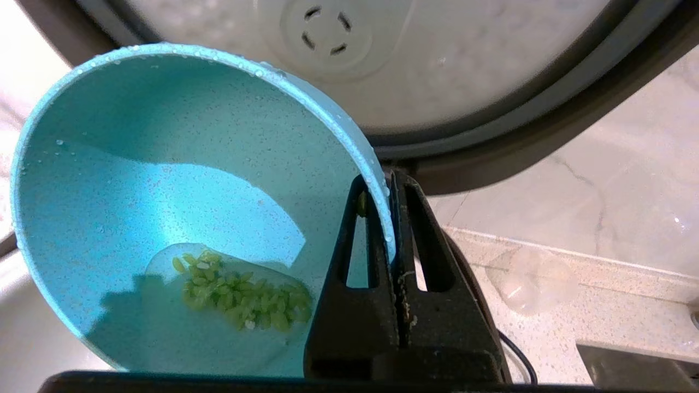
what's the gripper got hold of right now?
the rim of a light blue bowl
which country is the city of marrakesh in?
marrakesh is in morocco.
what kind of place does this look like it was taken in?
it looks like a kitchen, with a speckled pale countertop and part of a sink in view.
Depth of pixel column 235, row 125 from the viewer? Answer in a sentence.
Pixel column 235, row 125 has a depth from the camera of 14.8 cm.
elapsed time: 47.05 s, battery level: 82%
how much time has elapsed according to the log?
the elapsed time is 47.05 s.
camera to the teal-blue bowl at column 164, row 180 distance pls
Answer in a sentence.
The camera is separated from the teal-blue bowl at column 164, row 180 by 16.5 cm.
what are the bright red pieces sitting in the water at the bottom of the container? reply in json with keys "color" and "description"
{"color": "light green, not red", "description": "small chopped pieces that look like a vegetable"}
